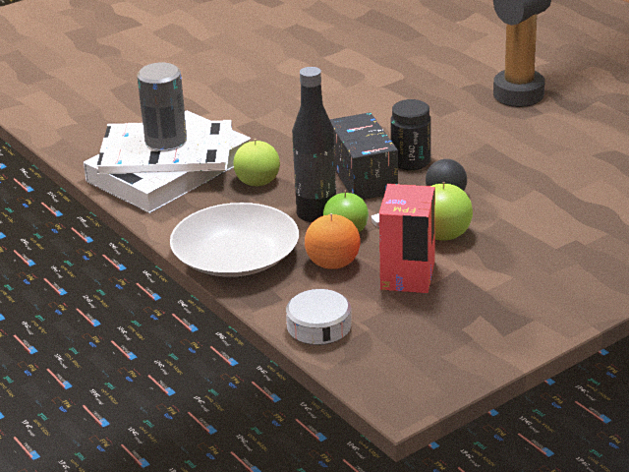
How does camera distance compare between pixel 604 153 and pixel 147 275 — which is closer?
pixel 604 153

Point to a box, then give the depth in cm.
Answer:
(407, 238), 191.8 cm

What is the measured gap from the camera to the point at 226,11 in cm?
278.0

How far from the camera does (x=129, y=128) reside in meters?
2.291

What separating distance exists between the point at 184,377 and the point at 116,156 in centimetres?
113.4

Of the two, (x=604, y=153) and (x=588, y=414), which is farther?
(x=588, y=414)

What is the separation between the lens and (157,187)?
7.085ft

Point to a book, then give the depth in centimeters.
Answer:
[142,158], 220.6 centimeters

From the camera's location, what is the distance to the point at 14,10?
9.269 feet

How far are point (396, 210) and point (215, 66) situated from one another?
77.5cm

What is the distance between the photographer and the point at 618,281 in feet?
6.448

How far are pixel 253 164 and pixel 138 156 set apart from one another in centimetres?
18.1

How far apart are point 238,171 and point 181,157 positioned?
9.1 cm

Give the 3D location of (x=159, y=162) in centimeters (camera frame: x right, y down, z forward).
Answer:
(-23.5, -11.1, 219.3)

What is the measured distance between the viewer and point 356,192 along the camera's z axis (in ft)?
7.092

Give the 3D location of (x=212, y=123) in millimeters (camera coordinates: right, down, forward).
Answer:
(-161, -178, 2293)

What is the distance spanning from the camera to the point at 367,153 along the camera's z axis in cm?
213.7

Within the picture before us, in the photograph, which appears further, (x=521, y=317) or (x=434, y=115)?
(x=434, y=115)

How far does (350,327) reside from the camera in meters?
1.890
